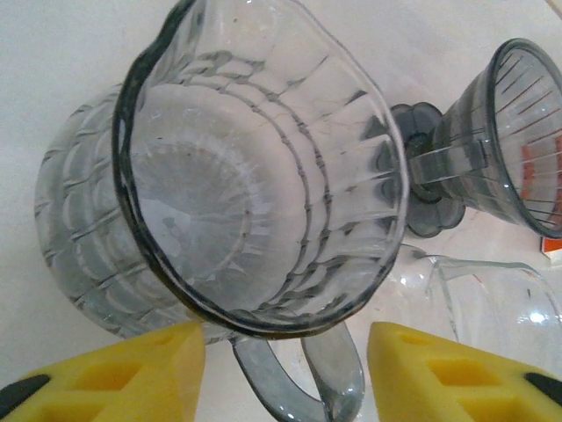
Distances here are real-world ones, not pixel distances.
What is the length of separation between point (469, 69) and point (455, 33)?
0.034m

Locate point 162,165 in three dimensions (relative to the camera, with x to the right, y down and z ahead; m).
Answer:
(-0.051, -0.019, 0.146)

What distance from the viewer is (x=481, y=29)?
1.077 ft

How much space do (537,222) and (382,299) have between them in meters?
0.094

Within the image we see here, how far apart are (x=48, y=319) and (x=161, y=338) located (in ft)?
0.253

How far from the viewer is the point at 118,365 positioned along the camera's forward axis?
0.071 metres

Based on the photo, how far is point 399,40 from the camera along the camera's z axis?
0.849 ft

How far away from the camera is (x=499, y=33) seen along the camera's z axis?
34.5 centimetres

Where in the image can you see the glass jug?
[255, 176]

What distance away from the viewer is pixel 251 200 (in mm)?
165

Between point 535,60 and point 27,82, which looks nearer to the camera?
point 27,82

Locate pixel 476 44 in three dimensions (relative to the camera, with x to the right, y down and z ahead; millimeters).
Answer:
(182, -155, 320)

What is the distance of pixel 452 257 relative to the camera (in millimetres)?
260

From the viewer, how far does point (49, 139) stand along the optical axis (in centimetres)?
13.5

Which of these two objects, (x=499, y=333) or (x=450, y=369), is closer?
(x=450, y=369)

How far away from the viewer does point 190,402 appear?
0.082 metres

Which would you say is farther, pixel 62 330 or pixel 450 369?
pixel 62 330
